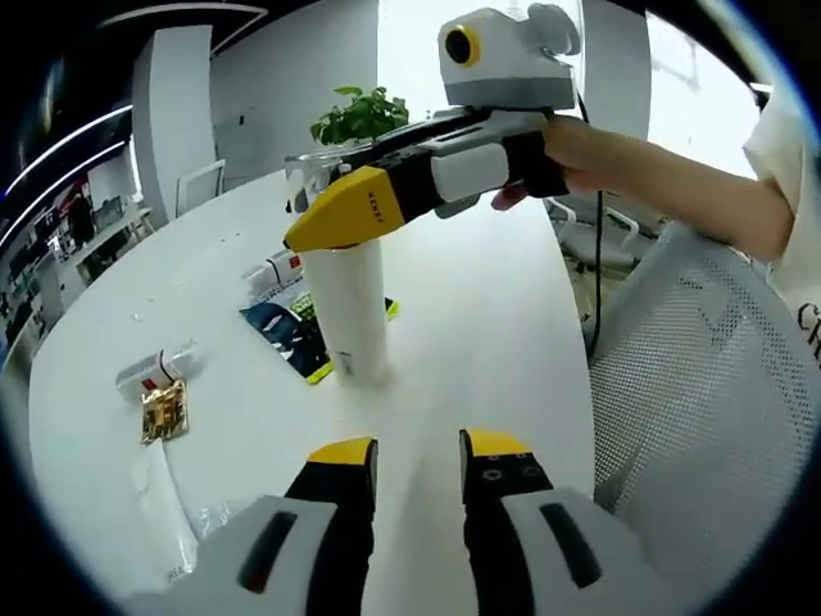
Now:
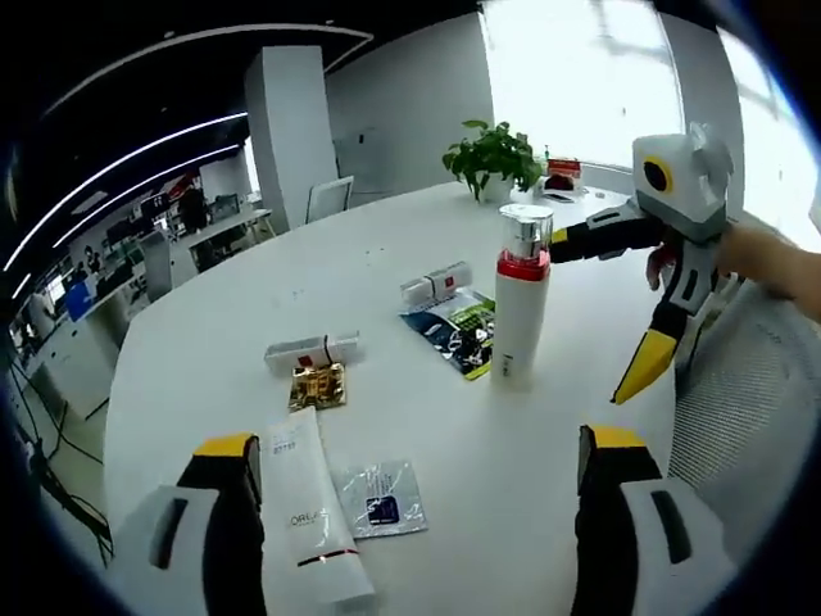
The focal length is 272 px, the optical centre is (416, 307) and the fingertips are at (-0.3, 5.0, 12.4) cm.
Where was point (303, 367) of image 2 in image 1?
[149, 391]
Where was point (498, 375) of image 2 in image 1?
[343, 375]
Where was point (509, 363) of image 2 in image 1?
[348, 360]
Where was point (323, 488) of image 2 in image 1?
[182, 537]
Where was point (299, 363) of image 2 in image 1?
[145, 388]
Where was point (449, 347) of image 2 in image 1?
[291, 343]
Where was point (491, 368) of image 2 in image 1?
[335, 367]
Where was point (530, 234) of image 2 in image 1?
[331, 180]
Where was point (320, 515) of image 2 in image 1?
[184, 570]
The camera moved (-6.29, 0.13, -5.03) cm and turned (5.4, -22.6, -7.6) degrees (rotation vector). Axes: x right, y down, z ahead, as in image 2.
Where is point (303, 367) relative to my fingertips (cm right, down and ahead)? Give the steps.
Match in image 1: (149, 391)
Lens distortion: too large to triangulate
Estimated depth ≈ 29.8 cm
Right of the camera ≈ -13.5 cm
Down from the camera ≈ 7.2 cm
Offset = (right, down, depth) − fingertips = (-13.5, 7.2, 29.8) − (-0.3, 5.0, 12.4) = (-13.2, 2.2, 17.4) cm
Between the fingers? no
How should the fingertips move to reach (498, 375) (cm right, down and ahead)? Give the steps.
Match in image 1: (343, 375)
Lens distortion: too large to triangulate
Estimated depth ≈ 24.7 cm
Right of the camera ≈ 7.8 cm
Down from the camera ≈ 6.5 cm
Offset = (right, down, depth) − fingertips = (7.8, 6.5, 24.7) − (-0.3, 5.0, 12.4) = (8.1, 1.5, 12.3) cm
Between the fingers? no
